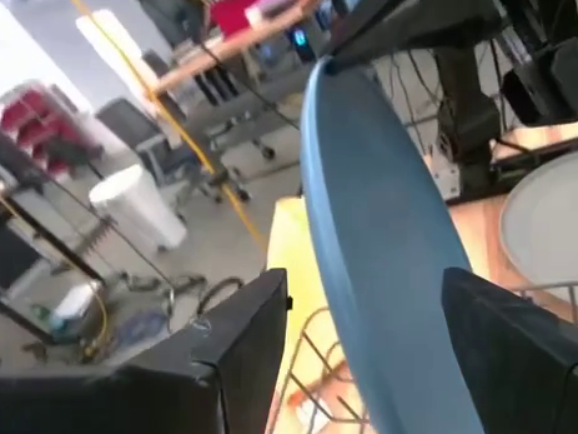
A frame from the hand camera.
[request] Find the depth of the spot at pixel column 140, row 269. (Unit: feet) No need to be exact. Just the number.
[reply] 10
[request] From where this photo was taken, how far away is the spot at pixel column 50, row 338? (Unit: feet) No need to be exact. Just the number.
[reply] 9
[request] Estimate depth: the spot at pixel column 417, row 125. (Unit: feet) No need to be exact. Just the number.
[reply] 8
[request] What's nearer the camera in this picture, the spot at pixel column 196, row 330 or the spot at pixel column 296, row 299?
[reply] spot at pixel column 196, row 330
[request] What's the distance between the spot at pixel column 196, row 330 and the spot at pixel column 50, row 338? (Unit: feet) No need to be exact. Just the number.
[reply] 10
